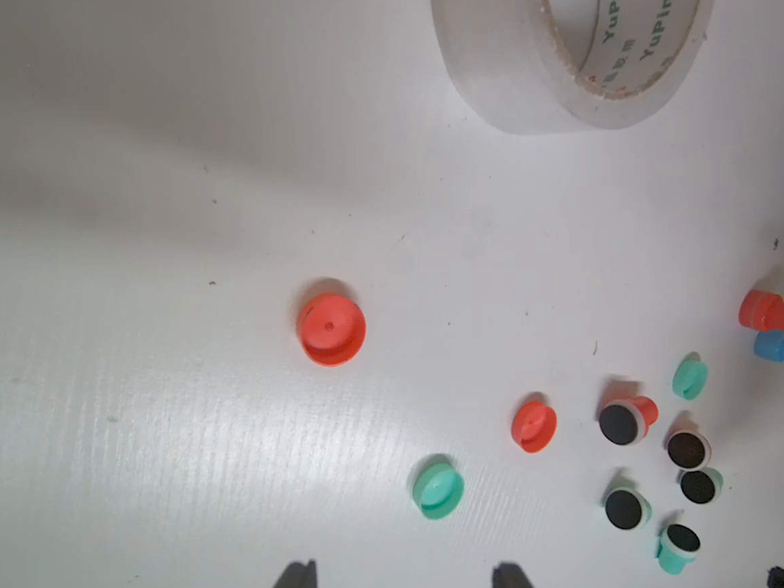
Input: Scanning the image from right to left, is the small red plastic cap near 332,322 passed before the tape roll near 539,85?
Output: no
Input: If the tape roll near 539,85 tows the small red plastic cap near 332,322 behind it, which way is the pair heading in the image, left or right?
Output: right
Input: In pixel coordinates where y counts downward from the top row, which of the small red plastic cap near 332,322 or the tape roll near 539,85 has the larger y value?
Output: the small red plastic cap
